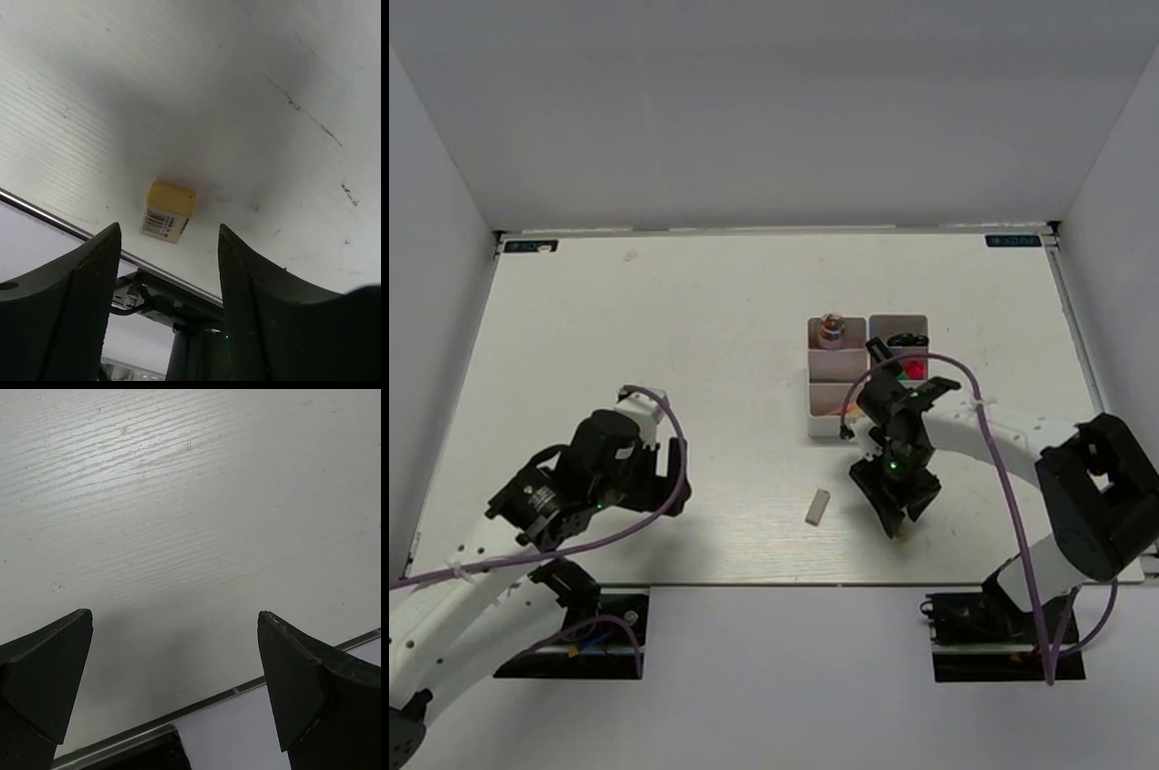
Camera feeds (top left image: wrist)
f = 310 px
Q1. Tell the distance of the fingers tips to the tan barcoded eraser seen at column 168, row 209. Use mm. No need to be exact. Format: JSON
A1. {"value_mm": 13}

